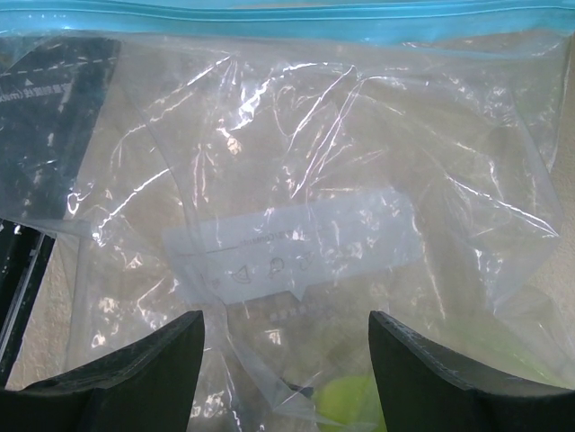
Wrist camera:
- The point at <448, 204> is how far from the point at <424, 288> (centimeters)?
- approx 4.3 cm
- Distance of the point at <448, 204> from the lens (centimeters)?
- Roughly 19.1 cm.
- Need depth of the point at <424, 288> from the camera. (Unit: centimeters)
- The camera is 18.8 cm from the point at <424, 288>.
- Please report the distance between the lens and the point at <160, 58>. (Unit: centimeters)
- Approximately 20.0 cm.
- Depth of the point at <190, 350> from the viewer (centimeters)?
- About 12.1 cm from the camera.
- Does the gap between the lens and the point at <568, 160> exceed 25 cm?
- Nope
